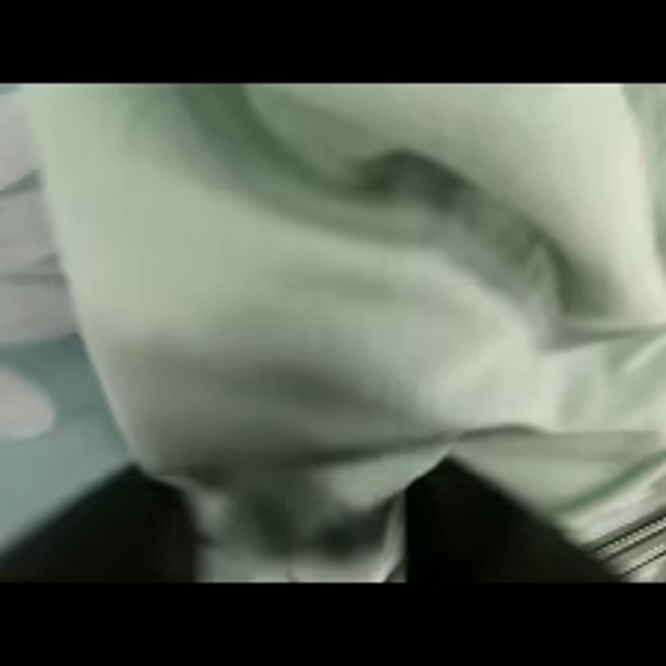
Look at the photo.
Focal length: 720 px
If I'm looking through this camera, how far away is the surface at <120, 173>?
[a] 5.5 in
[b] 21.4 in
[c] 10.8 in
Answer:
a
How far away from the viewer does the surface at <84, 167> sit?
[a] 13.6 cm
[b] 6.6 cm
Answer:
a
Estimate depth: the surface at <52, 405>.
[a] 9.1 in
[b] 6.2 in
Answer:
b
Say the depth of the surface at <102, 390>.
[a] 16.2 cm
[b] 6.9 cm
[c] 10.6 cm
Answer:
a
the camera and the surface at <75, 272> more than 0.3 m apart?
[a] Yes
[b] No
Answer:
b
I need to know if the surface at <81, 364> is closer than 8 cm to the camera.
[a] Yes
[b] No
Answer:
b
